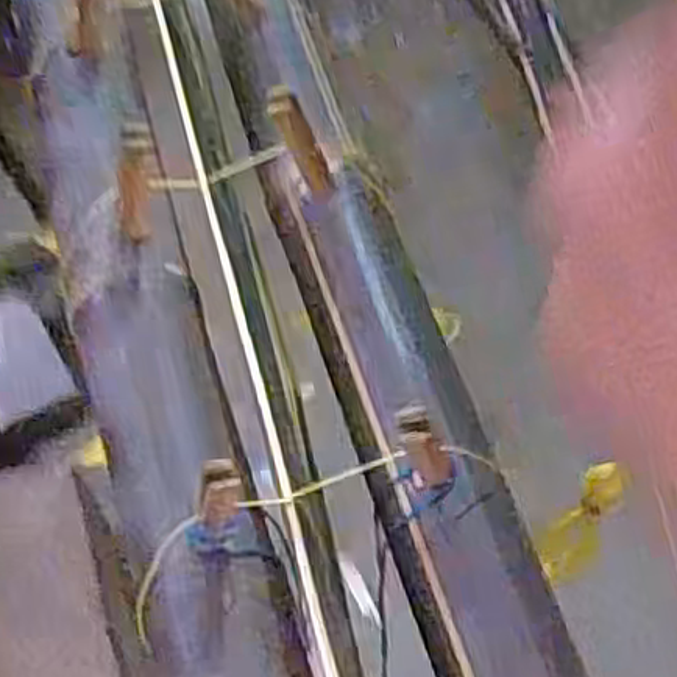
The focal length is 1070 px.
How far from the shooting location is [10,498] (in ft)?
4.374

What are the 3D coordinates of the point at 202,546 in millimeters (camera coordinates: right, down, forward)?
(-55, 85, 438)

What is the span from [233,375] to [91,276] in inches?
3.21

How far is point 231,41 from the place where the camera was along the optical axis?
0.653m

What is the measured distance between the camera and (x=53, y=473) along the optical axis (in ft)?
4.555

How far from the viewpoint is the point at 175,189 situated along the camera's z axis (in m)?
0.531

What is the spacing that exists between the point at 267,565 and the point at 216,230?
180 mm

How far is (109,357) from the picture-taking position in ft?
1.705

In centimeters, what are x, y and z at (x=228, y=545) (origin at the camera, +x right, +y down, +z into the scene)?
(-4.5, 8.6, 44.1)

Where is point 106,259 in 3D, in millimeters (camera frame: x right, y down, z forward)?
(-110, -37, 534)

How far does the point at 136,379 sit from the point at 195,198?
0.302 feet

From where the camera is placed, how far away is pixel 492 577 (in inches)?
17.45

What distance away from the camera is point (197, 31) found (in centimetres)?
64.3

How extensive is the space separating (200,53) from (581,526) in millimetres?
353

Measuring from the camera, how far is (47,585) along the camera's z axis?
1.209 m

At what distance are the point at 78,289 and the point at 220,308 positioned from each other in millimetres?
68

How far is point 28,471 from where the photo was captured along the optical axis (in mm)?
1388
